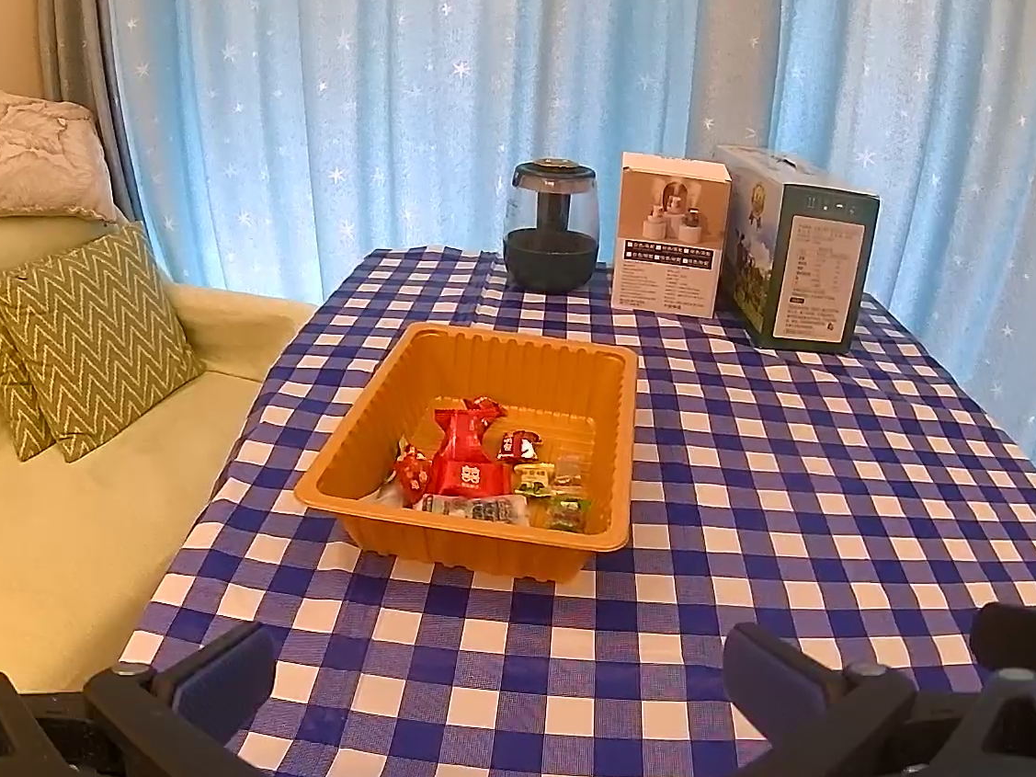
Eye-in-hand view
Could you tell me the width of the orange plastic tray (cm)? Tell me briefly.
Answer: Roughly 21.3cm.
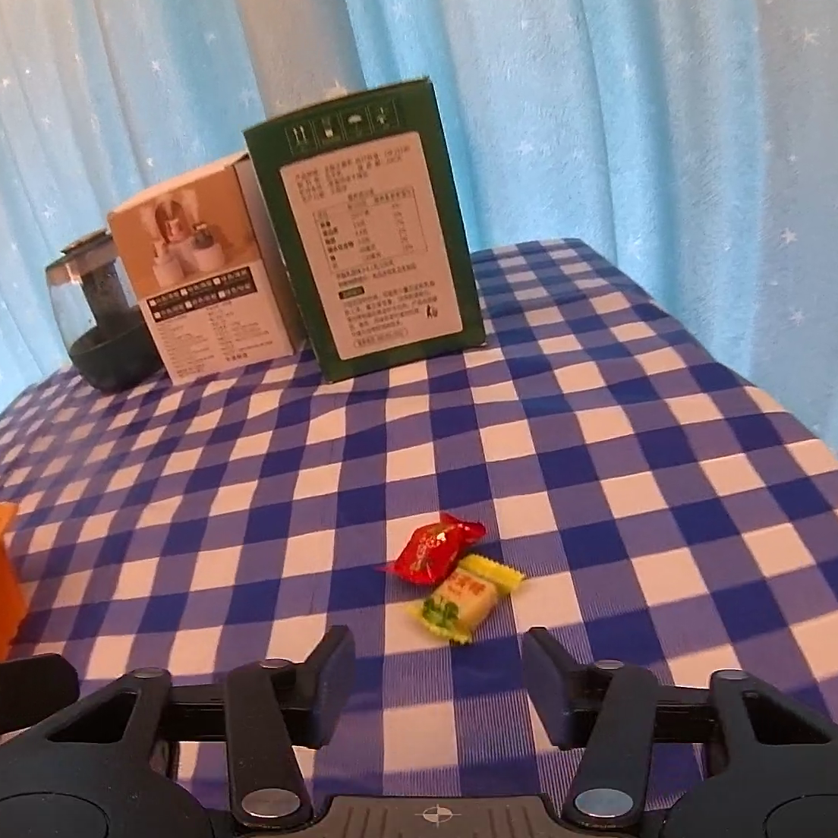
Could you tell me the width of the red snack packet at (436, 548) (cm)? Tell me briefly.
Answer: Roughly 2.4cm.
